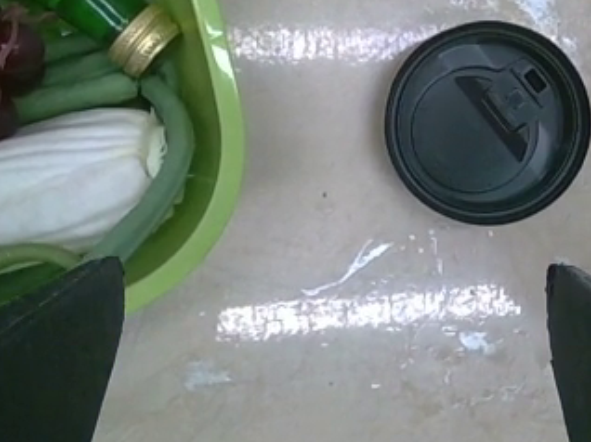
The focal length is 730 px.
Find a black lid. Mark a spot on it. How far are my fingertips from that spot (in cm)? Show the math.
Where the fingertips would meet: pixel (332, 278), depth: about 14.8 cm
Black lid: pixel (485, 110), depth: about 33.9 cm
Forward = object depth - fingertip depth = 33.9 - 14.8 = 19.1 cm
Right of the fingertips: about 6.1 cm
Down from the fingertips: about -4.7 cm
Straight-line distance = sqrt(forward^2 + right^2 + down^2) = sqrt(19.1^2 + 6.1^2 + (-4.7)^2) = 20.6 cm
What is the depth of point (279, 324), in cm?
33.7
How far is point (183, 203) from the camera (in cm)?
26.9
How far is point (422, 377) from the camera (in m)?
0.35
